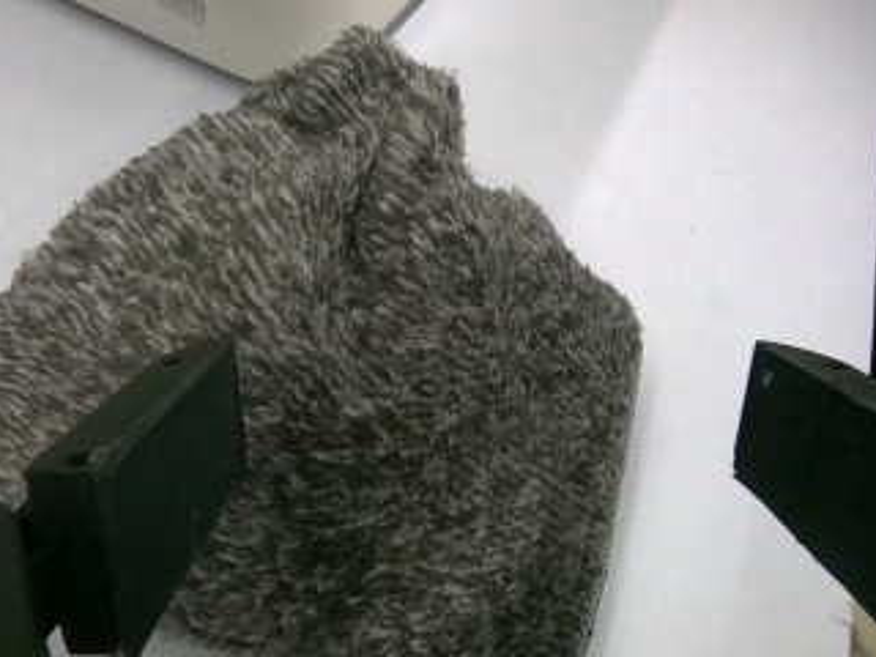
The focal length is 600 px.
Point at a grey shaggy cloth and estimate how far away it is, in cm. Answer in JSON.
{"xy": [310, 370], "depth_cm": 10.7}
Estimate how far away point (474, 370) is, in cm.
11.0
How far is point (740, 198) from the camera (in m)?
0.218
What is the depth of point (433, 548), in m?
0.114
